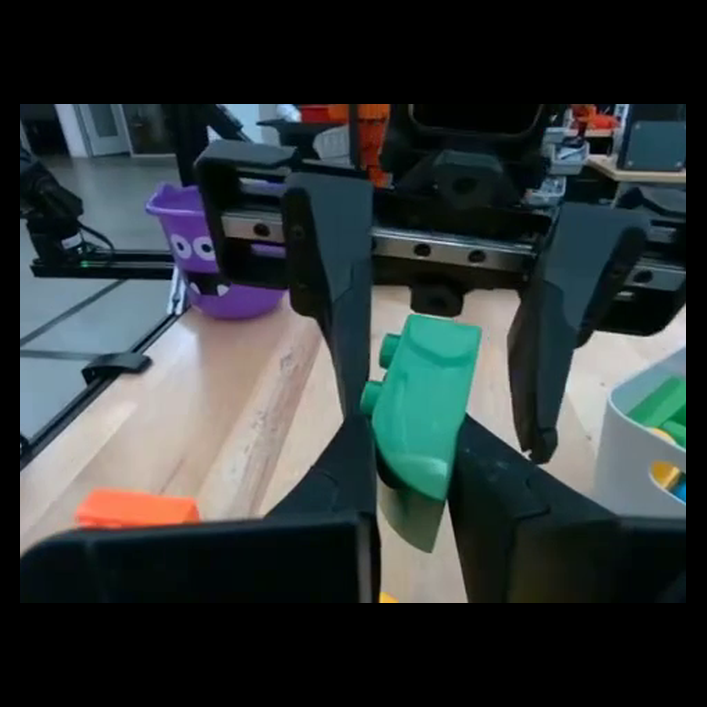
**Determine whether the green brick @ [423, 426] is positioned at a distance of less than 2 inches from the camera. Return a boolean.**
False

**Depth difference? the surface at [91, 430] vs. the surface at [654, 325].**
It's 7.6 inches deeper.

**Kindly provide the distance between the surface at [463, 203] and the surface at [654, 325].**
3.6 inches or so.

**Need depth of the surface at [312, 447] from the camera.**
Close to 13.3 inches.

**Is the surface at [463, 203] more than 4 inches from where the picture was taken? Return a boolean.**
True

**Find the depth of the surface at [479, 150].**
That's 6.0 inches.

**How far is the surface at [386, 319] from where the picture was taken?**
It's 20.3 inches away.

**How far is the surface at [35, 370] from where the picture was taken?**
Its depth is about 77.4 inches.

